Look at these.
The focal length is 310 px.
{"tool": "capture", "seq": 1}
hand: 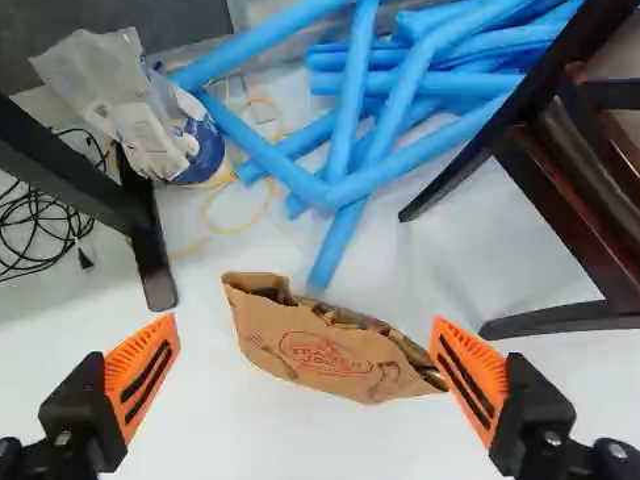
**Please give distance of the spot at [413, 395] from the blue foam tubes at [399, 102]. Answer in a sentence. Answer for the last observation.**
The estimated distance from the blue foam tubes at [399, 102] to the spot at [413, 395] is 0.630 m.

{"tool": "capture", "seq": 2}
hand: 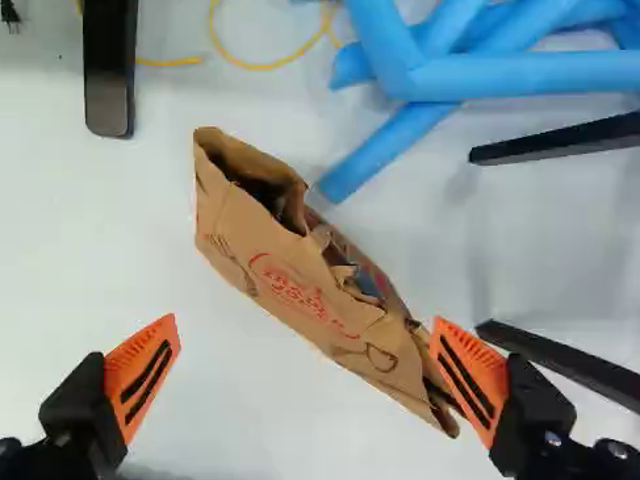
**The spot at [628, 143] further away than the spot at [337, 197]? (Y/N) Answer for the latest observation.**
N

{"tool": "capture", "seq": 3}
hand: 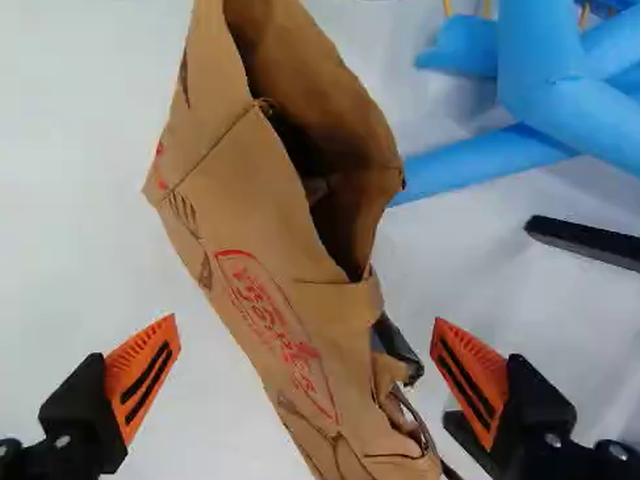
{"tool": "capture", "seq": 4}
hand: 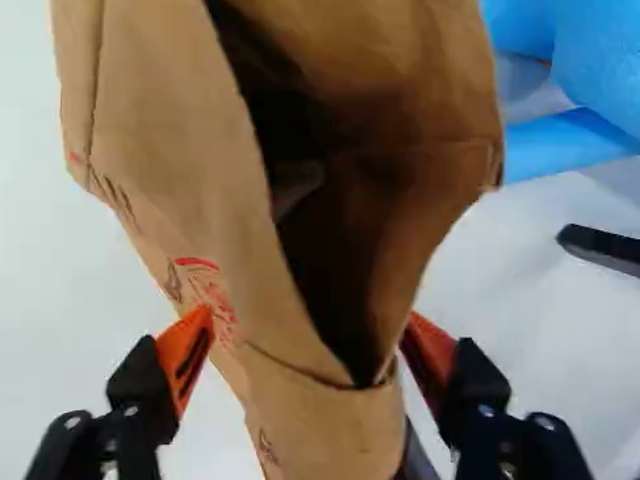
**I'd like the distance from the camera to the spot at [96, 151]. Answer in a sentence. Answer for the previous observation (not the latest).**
The spot at [96, 151] has a depth from the camera of 0.362 m.

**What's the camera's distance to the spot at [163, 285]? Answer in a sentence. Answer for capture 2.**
The z-distance from the camera to the spot at [163, 285] is 0.552 m.

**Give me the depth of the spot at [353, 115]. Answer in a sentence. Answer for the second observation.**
Measured from the camera, the spot at [353, 115] is 0.582 m away.

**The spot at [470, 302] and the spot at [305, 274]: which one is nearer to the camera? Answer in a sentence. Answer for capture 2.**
Between the spot at [470, 302] and the spot at [305, 274], the one that comes first in depth is the spot at [305, 274].

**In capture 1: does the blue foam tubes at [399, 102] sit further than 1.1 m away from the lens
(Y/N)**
N

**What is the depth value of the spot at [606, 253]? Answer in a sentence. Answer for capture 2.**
The depth of the spot at [606, 253] is 0.691 m.

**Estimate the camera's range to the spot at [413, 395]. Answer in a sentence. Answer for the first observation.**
Relative to the camera, the spot at [413, 395] sits at a depth of 0.499 m.

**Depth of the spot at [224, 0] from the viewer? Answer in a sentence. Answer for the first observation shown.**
Seen from the camera, the spot at [224, 0] lies at a depth of 0.747 m.

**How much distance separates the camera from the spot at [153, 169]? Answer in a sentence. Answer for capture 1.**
From the lens, the spot at [153, 169] is about 0.736 m away.

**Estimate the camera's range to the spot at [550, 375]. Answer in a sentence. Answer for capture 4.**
Seen from the camera, the spot at [550, 375] lies at a depth of 0.476 m.

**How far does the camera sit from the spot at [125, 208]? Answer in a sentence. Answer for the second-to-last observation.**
The camera's distance to the spot at [125, 208] comes out to 0.379 m.

